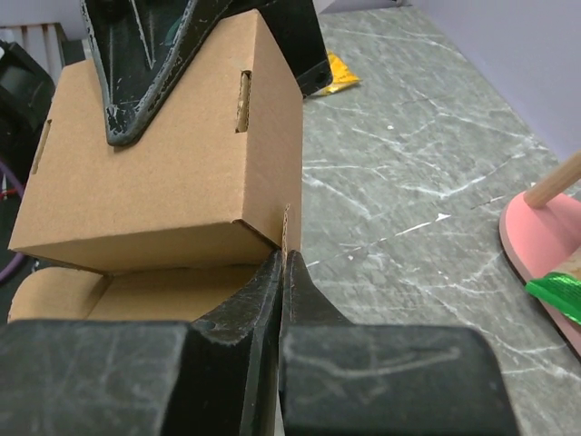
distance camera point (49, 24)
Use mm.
The distance from the camera to point (49, 24) is 595 mm.
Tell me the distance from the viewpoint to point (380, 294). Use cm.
Looking through the camera, point (380, 294) is about 44.2 cm away.
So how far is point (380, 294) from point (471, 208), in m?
A straight line from point (380, 294) to point (471, 208) would be 0.215 m long.
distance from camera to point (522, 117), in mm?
In this image, the depth of point (522, 117) is roughly 667 mm.
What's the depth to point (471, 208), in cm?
The depth of point (471, 208) is 53.5 cm.
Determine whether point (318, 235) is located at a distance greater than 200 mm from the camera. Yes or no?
yes
